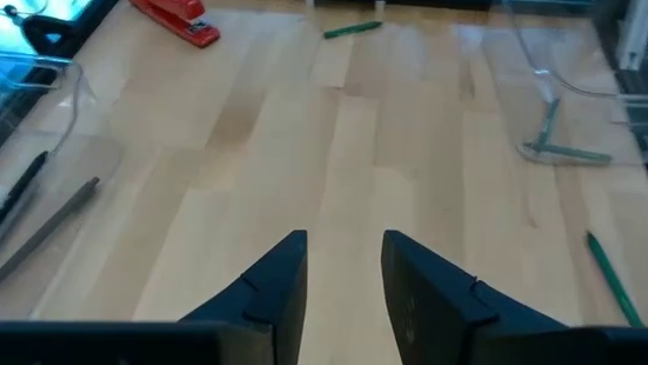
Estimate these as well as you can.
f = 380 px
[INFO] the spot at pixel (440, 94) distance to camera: 47 centimeters
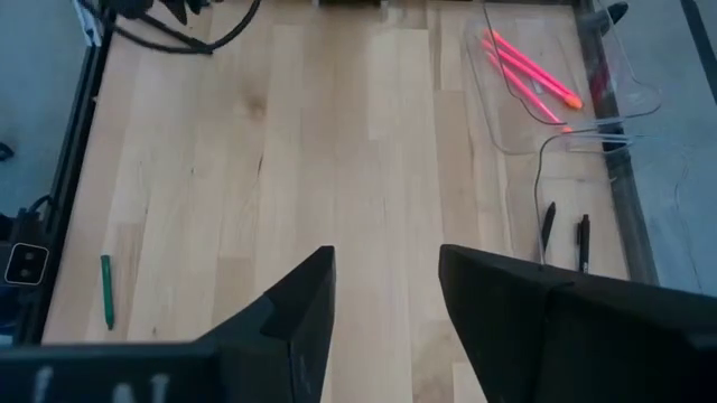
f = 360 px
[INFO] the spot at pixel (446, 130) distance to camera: 51 centimeters
